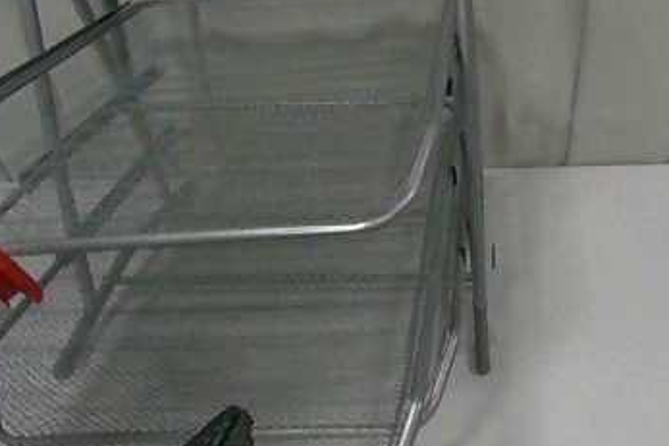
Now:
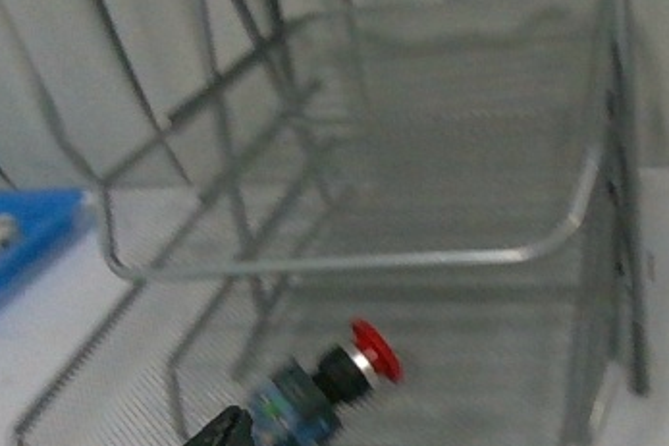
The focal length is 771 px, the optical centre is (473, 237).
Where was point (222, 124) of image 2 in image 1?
[47, 103]
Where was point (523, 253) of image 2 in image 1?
[366, 224]
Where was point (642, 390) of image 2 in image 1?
[483, 370]
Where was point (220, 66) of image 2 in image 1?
[48, 50]
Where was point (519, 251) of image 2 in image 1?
[362, 223]
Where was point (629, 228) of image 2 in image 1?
[469, 211]
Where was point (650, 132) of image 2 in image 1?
[493, 132]
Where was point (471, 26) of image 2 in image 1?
[317, 19]
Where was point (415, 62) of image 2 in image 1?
[260, 54]
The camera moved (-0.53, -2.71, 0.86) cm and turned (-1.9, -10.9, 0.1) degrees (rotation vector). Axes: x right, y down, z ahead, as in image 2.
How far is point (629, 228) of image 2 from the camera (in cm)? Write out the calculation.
Match in image 1: (469, 211)
Lens distortion: small
Corrected for the turn = (469, 211) rotated by (1.9, 10.9, -0.1) degrees = (617, 184)
Parallax in y = 184 − 228 = -44 px
Pixels from centre = 184 − 237 = -53 px
Depth = (focal length × move down − pixels from centre × move ahead) ÷ parallax = (771 × (-2.71) − (-53) × 0.86) ÷ (-44) = (-2089.41 − (-45.58)) ÷ (-44) = -2043.83 ÷ (-44) = 46.5 cm
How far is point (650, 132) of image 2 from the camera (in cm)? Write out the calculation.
Match in image 1: (493, 132)
Lens distortion: small
Corrected for the turn = (493, 132) rotated by (1.9, 10.9, -0.1) degrees = (643, 103)
Parallax in y = 103 − 132 = -29 px
Pixels from centre = 103 − 237 = -134 px
Depth = (focal length × move down − pixels from centre × move ahead) ÷ parallax = (771 × (-2.71) − (-134) × 0.86) ÷ (-29) = (-2089.41 − (-115.24)) ÷ (-29) = -1974.17 ÷ (-29) = 68.1 cm
